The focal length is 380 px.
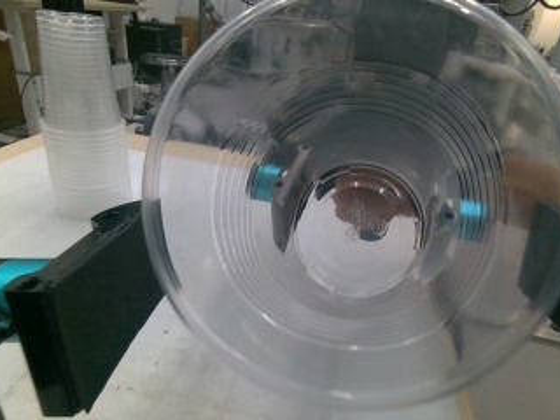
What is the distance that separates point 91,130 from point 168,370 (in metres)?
0.227

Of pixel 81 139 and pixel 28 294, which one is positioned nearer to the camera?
pixel 28 294

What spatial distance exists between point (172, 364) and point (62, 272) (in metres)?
0.206

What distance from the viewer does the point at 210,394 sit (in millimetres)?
231

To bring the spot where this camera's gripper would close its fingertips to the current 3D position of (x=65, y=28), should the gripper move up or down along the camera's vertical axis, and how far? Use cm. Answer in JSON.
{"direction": "up", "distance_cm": 15.2}

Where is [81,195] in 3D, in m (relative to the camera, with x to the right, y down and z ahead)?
(-0.188, -0.014, 0.376)

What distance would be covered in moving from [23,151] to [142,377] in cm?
45.9

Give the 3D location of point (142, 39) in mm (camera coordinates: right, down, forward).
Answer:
(-1145, -1431, 3261)

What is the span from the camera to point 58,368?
0.064 m

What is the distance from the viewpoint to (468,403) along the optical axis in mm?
239

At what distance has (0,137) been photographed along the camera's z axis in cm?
205.4

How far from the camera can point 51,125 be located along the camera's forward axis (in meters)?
0.350

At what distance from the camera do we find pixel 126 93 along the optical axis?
2618mm

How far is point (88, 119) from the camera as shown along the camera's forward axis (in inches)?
13.73

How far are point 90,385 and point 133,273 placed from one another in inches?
0.90

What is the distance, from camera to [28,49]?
1856 millimetres

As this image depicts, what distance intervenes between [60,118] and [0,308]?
0.325 m

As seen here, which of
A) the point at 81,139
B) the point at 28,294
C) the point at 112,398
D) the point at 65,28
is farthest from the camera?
the point at 81,139

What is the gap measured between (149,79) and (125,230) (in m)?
3.513

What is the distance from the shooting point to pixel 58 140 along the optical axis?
0.353 metres

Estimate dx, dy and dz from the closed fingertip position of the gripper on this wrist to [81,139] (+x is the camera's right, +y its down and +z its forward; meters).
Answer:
(-0.195, -0.071, 0.241)

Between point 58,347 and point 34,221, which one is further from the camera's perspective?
point 34,221

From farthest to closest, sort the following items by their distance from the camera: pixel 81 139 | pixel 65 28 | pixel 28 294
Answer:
pixel 81 139 > pixel 65 28 > pixel 28 294

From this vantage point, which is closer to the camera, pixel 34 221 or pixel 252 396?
pixel 252 396

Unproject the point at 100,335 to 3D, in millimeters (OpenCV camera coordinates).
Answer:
(-33, 23, 72)

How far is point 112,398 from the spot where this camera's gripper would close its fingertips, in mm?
189

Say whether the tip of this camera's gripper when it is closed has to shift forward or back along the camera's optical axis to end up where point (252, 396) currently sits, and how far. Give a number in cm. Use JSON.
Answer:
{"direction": "forward", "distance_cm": 12.0}
